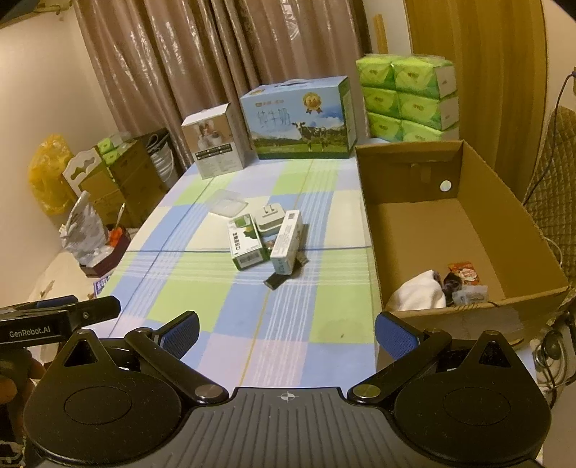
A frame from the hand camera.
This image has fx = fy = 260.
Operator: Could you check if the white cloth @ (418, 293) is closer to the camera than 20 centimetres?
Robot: No
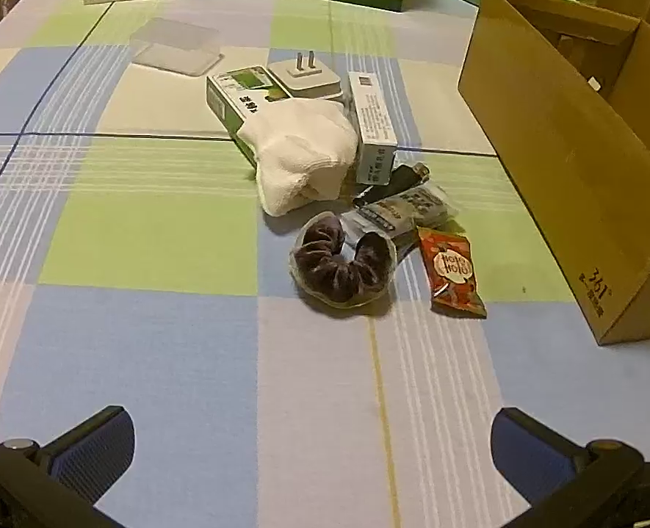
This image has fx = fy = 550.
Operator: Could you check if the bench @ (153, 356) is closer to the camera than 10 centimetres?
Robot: No
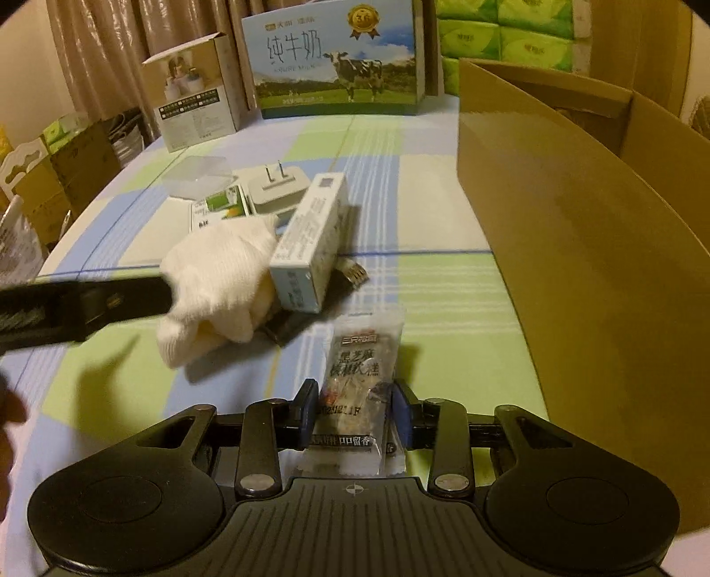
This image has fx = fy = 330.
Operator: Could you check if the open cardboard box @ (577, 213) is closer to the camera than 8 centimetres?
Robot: No
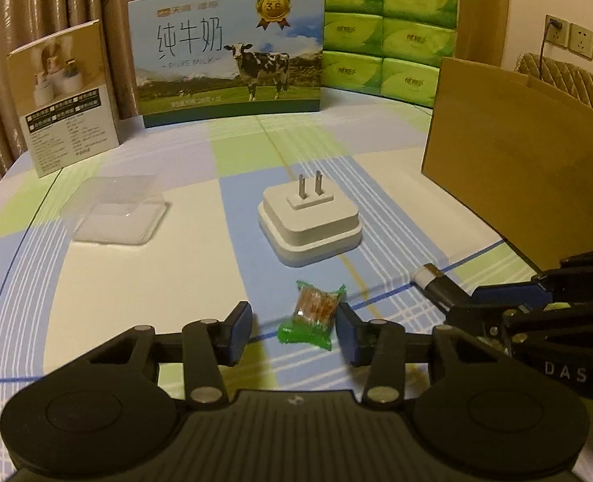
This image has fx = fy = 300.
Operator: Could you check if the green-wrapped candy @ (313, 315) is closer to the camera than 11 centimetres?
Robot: No
